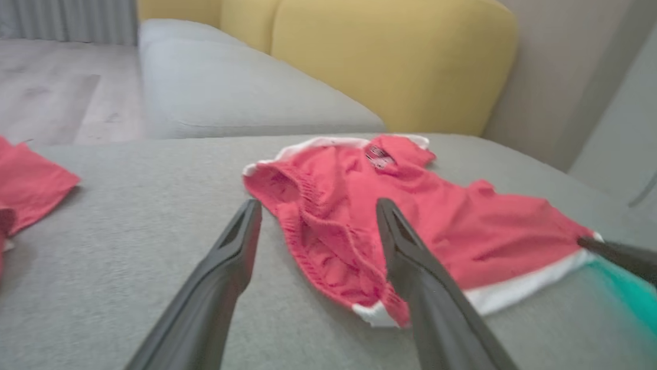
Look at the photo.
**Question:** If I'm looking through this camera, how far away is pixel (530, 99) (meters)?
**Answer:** 0.818 meters

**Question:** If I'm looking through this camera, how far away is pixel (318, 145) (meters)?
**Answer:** 0.329 meters

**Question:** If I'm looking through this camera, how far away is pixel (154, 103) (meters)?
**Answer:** 0.645 meters

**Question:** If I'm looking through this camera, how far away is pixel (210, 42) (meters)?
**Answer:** 1.297 meters

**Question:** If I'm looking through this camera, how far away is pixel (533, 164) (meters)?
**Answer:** 0.559 meters

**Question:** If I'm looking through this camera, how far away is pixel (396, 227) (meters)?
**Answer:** 0.091 meters

